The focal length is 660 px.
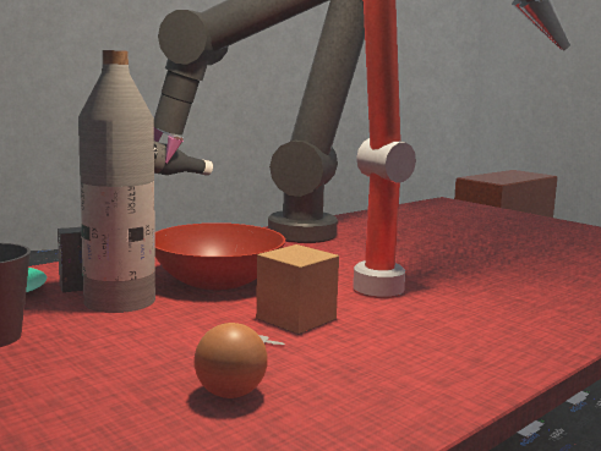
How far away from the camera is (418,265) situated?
1049 millimetres

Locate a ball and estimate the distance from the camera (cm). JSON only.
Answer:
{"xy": [230, 359], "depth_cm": 57.6}

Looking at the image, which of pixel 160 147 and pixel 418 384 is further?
pixel 160 147

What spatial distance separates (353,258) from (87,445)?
0.618m

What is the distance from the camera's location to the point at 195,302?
2.791ft

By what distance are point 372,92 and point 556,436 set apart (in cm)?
167.1

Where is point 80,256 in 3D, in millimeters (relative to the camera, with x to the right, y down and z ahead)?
(-288, 40, 868)

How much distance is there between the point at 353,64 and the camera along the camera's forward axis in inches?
43.92

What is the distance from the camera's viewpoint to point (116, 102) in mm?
759

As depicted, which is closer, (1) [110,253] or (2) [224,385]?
(2) [224,385]

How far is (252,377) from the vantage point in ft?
1.920

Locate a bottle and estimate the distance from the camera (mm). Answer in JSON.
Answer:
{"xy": [116, 192], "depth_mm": 772}

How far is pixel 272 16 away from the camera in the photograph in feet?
3.736

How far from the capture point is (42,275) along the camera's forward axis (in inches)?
34.96

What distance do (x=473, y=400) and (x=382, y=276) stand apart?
28.0cm

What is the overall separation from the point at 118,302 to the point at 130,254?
6.0cm

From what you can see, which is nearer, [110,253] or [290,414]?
[290,414]

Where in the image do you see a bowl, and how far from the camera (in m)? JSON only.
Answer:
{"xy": [214, 245], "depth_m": 1.009}

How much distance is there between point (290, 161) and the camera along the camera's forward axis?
1.142 m

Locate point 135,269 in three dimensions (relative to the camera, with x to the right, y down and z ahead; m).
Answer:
(-0.200, 0.053, 0.803)

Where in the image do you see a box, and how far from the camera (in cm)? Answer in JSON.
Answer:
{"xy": [296, 287], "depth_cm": 75.0}
